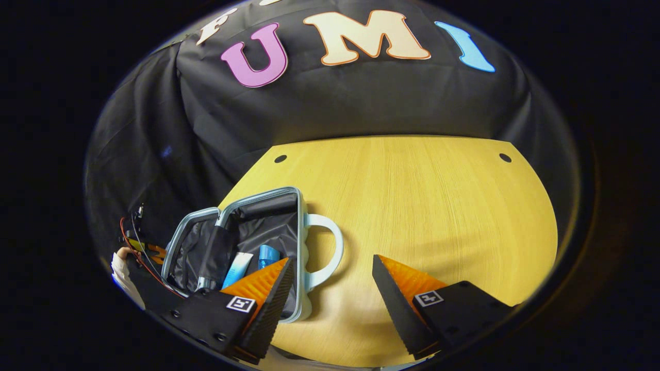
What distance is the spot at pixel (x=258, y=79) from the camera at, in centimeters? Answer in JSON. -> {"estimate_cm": 45.3}
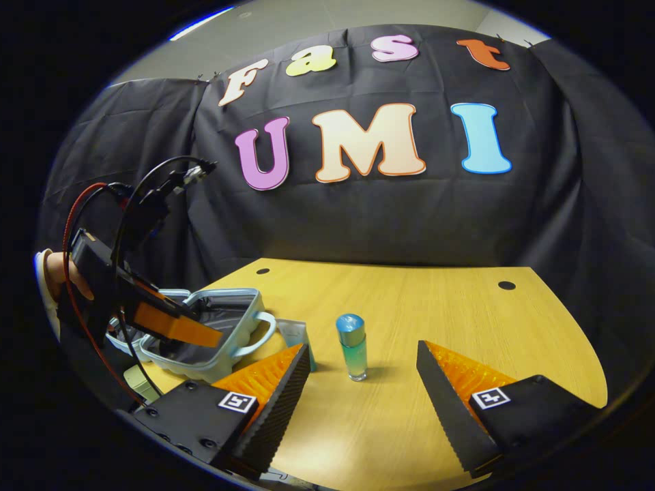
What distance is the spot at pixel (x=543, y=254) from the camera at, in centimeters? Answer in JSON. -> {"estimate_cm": 52.0}
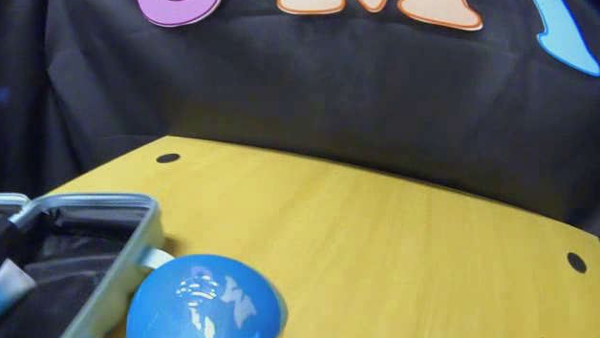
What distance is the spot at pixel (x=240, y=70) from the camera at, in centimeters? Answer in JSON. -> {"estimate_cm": 63.1}
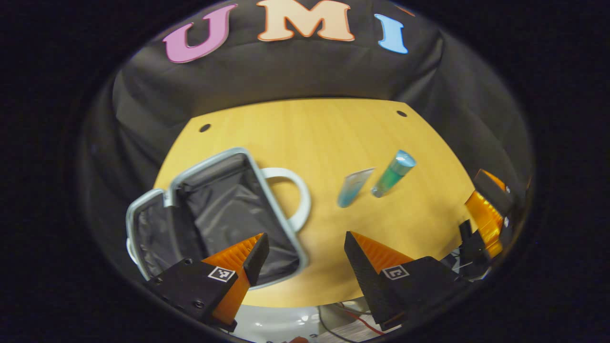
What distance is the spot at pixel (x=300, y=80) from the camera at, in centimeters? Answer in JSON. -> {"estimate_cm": 49.1}
